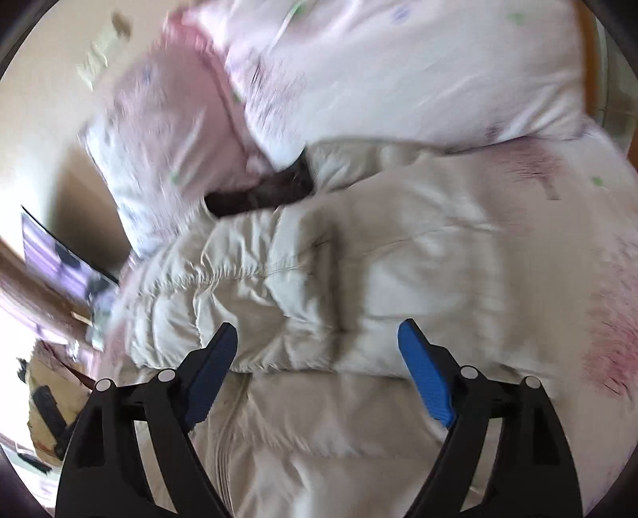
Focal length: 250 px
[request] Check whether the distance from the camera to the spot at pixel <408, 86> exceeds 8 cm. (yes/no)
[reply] Yes
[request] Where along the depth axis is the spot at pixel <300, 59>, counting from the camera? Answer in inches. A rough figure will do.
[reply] 8 in
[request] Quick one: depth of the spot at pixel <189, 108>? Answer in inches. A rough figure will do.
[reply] 11 in
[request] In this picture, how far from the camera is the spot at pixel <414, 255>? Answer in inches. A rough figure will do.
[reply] 7 in
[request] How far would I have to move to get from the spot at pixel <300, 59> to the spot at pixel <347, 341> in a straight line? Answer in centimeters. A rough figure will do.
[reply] 28 cm
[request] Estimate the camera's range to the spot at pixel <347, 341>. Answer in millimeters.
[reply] 170 mm
